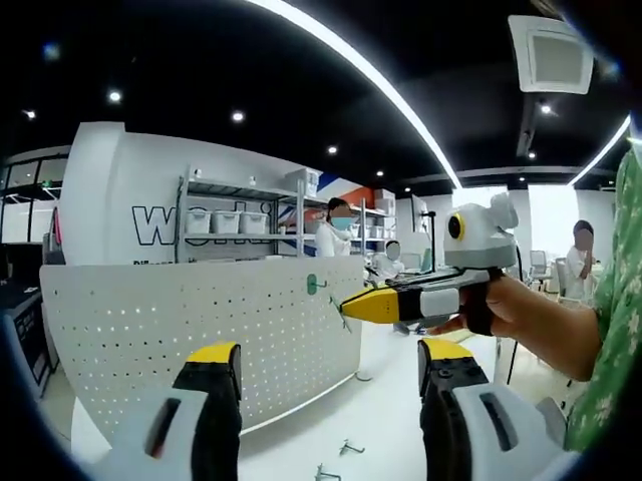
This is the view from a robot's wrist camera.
What's the depth to point column 197, row 297?
[A] 0.9 feet
[B] 1.8 feet
[A] 0.9 feet
Estimate the camera's range to point column 394, row 136.
[A] 10.4 feet
[B] 38.1 feet
[C] 5.4 feet
[D] 19.9 feet
[A] 10.4 feet
farther from camera: point column 337, row 157 or the white tabletop located at column 391, row 401?
[A] the white tabletop located at column 391, row 401
[B] point column 337, row 157
[B] point column 337, row 157
I'm trying to figure out if point column 202, row 155 or point column 449, row 265 is closer to the camera. Which?
[A] point column 449, row 265
[B] point column 202, row 155
[A] point column 449, row 265
